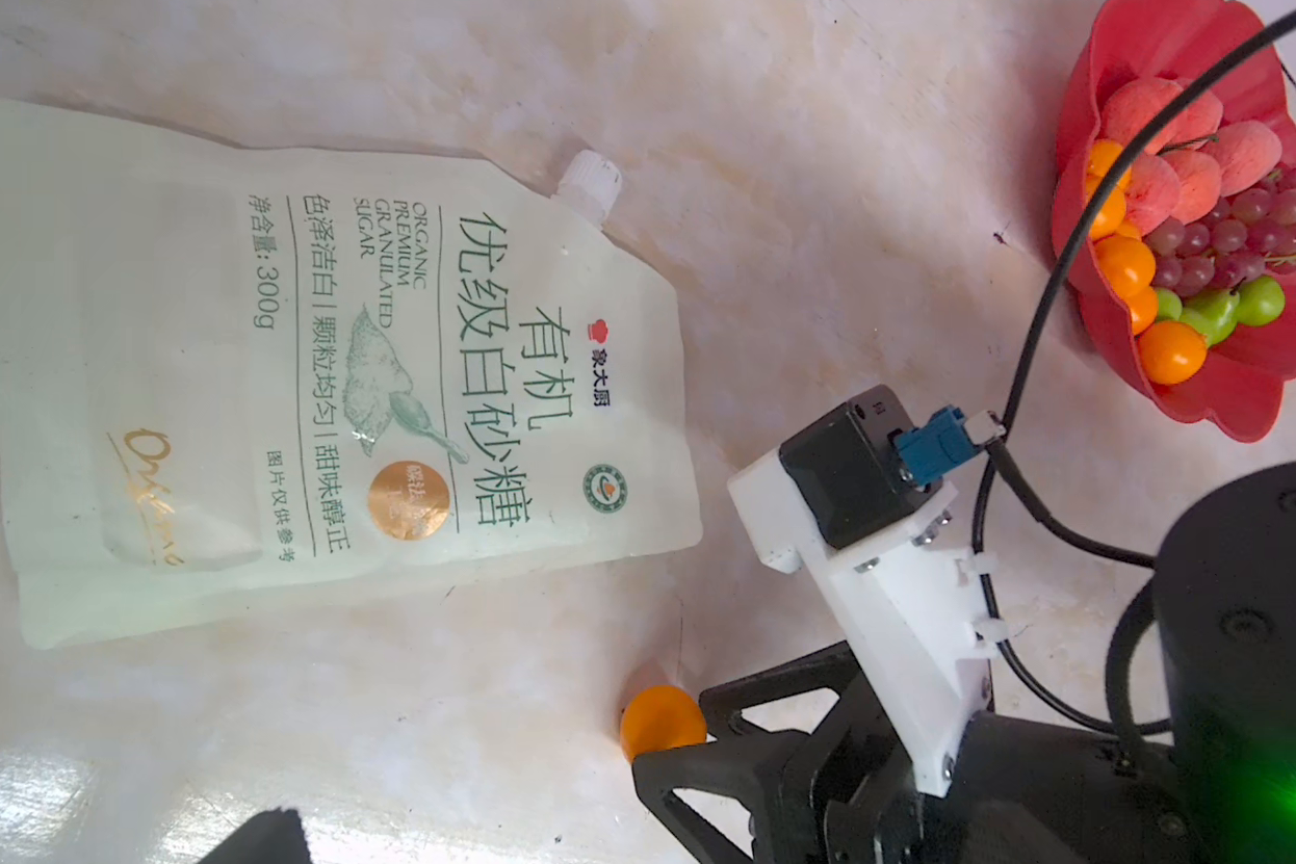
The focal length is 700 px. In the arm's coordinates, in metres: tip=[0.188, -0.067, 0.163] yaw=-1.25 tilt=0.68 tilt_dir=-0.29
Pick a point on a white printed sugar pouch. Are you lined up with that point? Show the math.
White printed sugar pouch: pixel (332, 370)
Going straight down, the gripper lands at: (424, 646)
Error right in the picture ≈ -0.032 m
Error up in the picture ≈ 0.084 m
Picture right, in the arm's axes = (cos(yaw), sin(yaw)) = (cos(-1.25), sin(-1.25)) = (0.315, -0.949)
Picture up, in the arm's axes = (-sin(yaw), cos(yaw)) = (0.949, 0.315)
Move = error right × picture right + error up × picture up = -0.032 × (0.315, -0.949) + 0.084 × (0.949, 0.315) = (0.070, 0.057) m
Target = tip + move = (0.188, -0.067) + (0.070, 0.057) = (0.258, -0.010) m
Distance to move = √(0.070² + 0.057²) = 0.090 m
Lined up (within 0.02 m)? 0.090 ≥ 0.02, so no
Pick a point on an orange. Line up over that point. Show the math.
Orange: pixel (1171, 344)
Going straight down, the gripper lands at: (424, 646)
Error right in the picture ≈ 0.385 m
Error up in the picture ≈ 0.126 m
Picture right, in the arm's axes = (cos(yaw), sin(yaw)) = (cos(-1.25), sin(-1.25)) = (0.315, -0.949)
Picture up, in the arm's axes = (-sin(yaw), cos(yaw)) = (0.949, 0.315)
Move = error right × picture right + error up × picture up = 0.385 × (0.315, -0.949) + 0.126 × (0.949, 0.315) = (0.241, -0.326) m
Target = tip + move = (0.188, -0.067) + (0.241, -0.326) = (0.429, -0.393) m
Distance to move = √(0.241² + (-0.326)²) = 0.405 m
Lined up to begin with (within 0.02 m)? 0.405 ≥ 0.02, so no
